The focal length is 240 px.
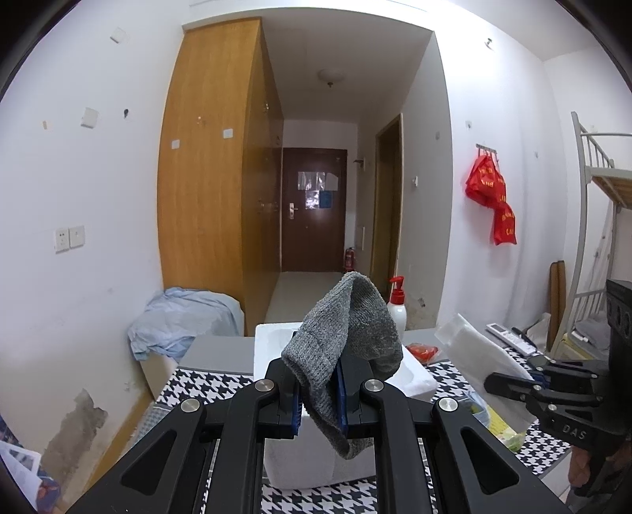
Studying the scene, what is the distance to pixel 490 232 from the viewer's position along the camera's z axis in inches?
53.02

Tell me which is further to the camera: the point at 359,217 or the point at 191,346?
the point at 359,217

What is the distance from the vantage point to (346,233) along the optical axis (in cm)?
394.8

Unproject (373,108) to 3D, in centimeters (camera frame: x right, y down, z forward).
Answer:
(72.8, -221.1, 261.7)

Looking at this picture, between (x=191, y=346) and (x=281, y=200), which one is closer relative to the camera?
(x=191, y=346)

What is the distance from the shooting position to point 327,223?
3884 millimetres

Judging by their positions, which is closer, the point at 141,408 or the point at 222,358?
the point at 222,358

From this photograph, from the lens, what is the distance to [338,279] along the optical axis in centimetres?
369.2

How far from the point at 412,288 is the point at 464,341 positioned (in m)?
1.840

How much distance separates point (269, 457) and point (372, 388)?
0.188 m

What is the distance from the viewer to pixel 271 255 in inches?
111.82

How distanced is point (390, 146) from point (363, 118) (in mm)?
1142

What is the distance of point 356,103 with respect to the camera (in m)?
2.653

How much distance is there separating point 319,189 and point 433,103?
2.575m

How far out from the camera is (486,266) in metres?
1.409

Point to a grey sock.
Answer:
(343, 339)

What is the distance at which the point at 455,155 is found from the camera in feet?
3.958

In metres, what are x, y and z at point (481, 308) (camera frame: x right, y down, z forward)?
(1.206, 0.248, 1.496)
